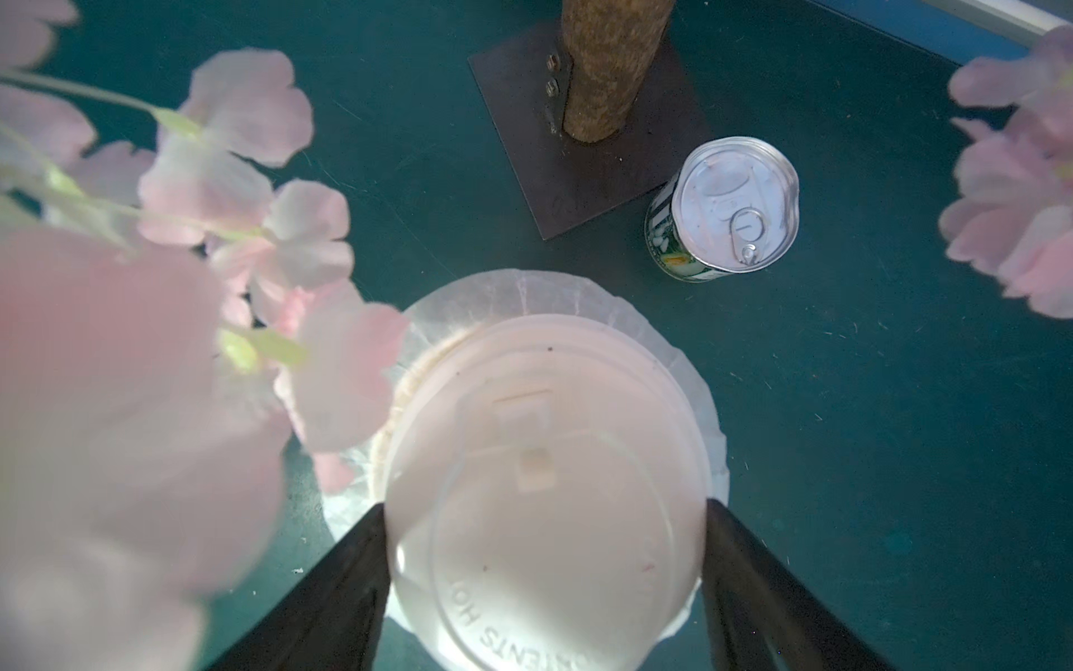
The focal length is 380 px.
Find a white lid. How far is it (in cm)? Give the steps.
Pixel: (549, 481)
Endpoints: (387, 492), (707, 492)
Size in pixels = 707 - 387 = 320 px
Physical size: about 7.7 cm
Depth = focal length * physical size / size in pixels = 380 * 7.7 / 320 = 9.1 cm
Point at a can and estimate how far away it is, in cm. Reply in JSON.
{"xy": [721, 220], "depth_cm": 22.3}
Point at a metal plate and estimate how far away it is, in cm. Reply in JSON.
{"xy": [575, 178], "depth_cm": 28.3}
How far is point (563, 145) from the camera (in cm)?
28.4
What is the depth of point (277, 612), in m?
0.065
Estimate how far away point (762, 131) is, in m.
0.284
